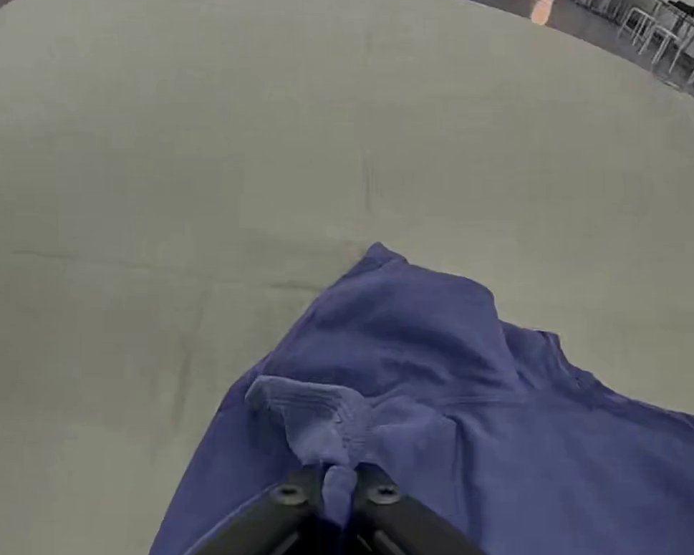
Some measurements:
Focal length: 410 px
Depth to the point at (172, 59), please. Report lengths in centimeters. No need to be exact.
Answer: 44 centimeters
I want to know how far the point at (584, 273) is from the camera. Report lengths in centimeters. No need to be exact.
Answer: 32 centimeters
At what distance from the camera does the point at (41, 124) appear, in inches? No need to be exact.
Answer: 13 inches
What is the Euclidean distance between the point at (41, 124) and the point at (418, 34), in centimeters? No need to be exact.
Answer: 57 centimeters
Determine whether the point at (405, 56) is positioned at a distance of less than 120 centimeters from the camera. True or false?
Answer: True
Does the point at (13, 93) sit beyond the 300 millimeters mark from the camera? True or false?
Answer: True
